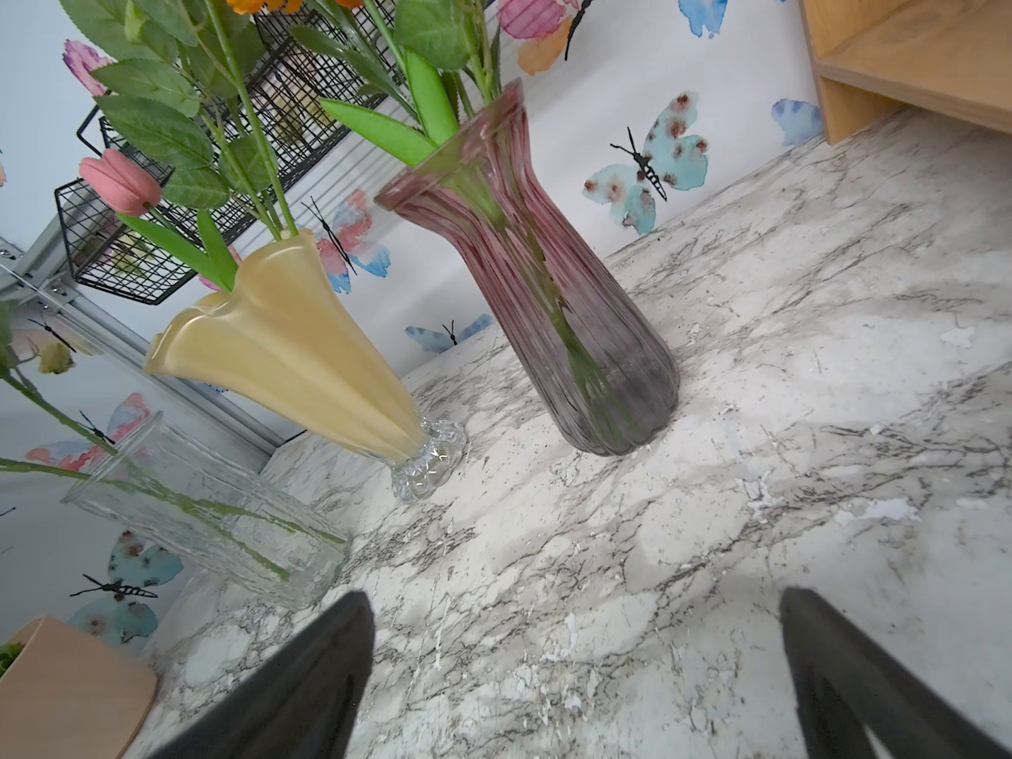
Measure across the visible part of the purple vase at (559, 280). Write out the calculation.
Real size ≈ 20.4 cm
Opposite edges: (448, 141), (669, 419)
Size in pixels = sqrt((669 - 448)^2 + (419 - 141)^2) = 355 px
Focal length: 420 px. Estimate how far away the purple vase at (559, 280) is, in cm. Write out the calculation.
Depth = focal length * real size / size in pixels = 420 * 20.4 / 355 = 24.1 cm
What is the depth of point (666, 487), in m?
0.27
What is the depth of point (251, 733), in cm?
6.2
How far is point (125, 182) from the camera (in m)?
0.33
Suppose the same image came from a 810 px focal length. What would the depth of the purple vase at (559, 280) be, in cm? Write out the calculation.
Depth = focal length * real size / size in pixels = 810 * 20.4 / 355 = 46.5 cm
